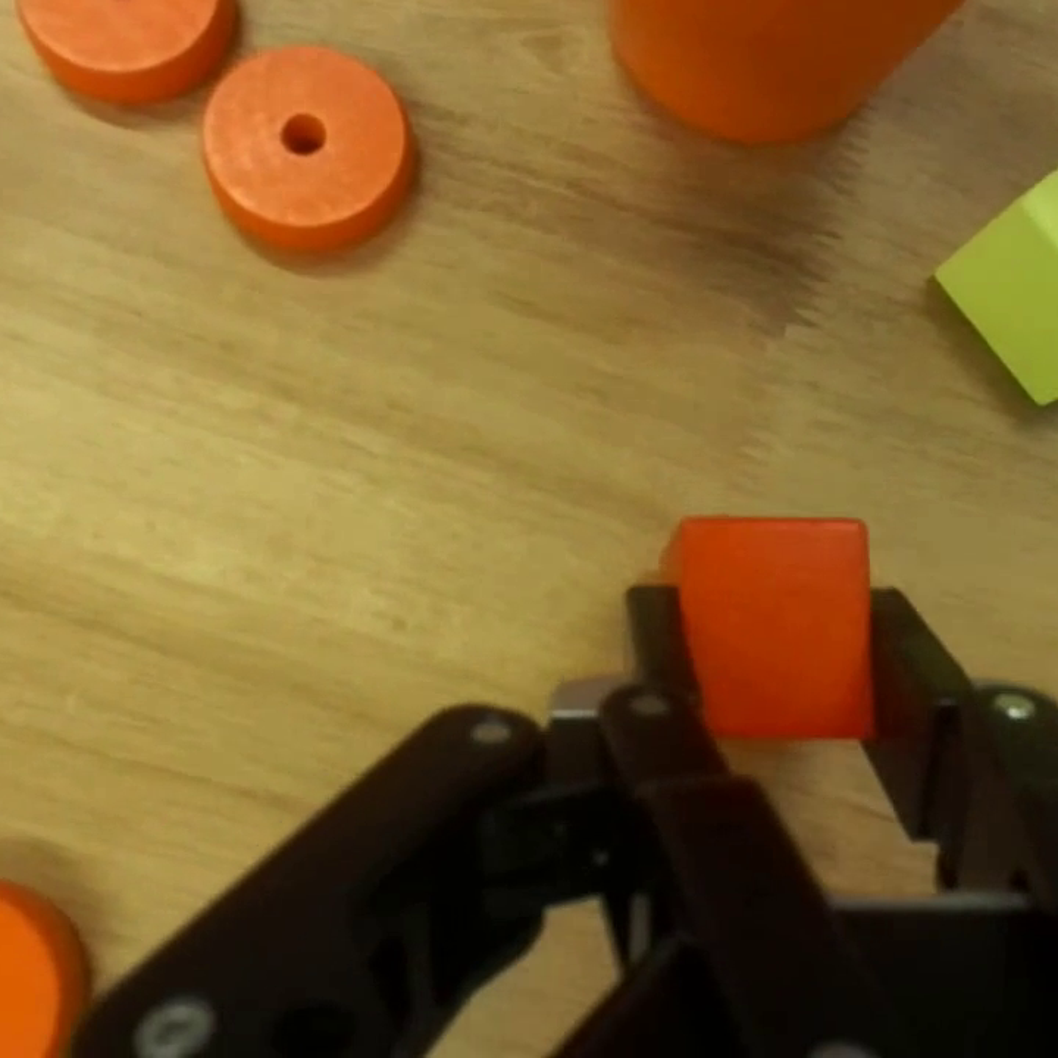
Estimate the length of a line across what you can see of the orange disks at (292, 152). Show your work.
Real size ≈ 3.6 cm
Endpoints: (206, 167), (412, 133)
Size in pixels = √((412 - 206)² + (167 - 133)²) = 209 px
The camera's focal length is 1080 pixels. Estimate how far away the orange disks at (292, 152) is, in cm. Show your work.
Depth = focal length · real size / size in pixels = 1080 · 3.6 / 209 = 18.6 cm
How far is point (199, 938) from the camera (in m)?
0.089
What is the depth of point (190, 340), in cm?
19.4
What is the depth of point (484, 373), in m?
0.199
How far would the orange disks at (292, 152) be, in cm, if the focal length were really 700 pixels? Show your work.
Depth = focal length · real size / size in pixels = 700 · 3.6 / 209 = 12.1 cm
